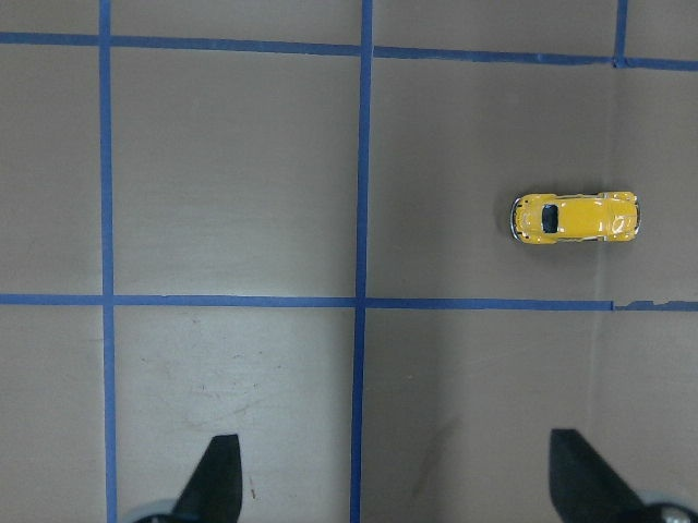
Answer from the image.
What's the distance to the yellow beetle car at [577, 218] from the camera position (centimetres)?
46.1 cm
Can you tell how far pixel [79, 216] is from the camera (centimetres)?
47.4 cm
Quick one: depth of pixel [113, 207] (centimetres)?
47.5 cm
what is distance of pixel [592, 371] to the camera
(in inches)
20.3 in
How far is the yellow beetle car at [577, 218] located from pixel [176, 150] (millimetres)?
376 mm
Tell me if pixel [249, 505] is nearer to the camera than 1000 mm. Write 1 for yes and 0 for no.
1
